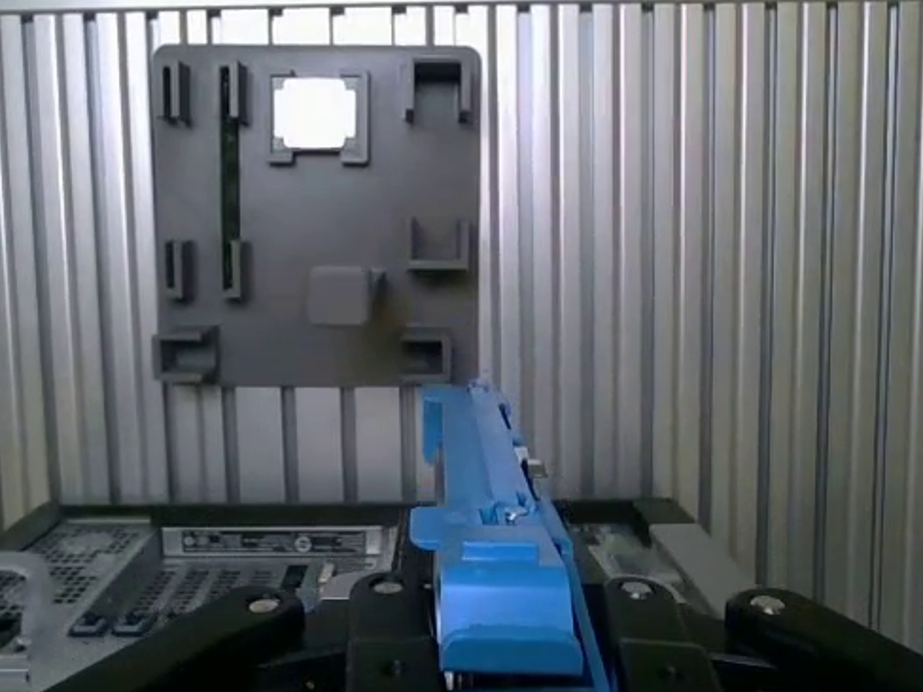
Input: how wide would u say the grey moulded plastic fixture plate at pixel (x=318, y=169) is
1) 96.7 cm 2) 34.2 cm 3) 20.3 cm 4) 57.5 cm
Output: 3
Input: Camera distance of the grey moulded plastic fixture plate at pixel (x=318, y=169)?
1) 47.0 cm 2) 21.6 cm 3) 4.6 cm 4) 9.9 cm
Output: 1
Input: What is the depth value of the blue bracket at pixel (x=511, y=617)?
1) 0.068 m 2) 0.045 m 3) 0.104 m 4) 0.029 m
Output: 3
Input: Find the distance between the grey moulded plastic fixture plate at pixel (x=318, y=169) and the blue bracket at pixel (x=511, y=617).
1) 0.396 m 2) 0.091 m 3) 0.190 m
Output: 1
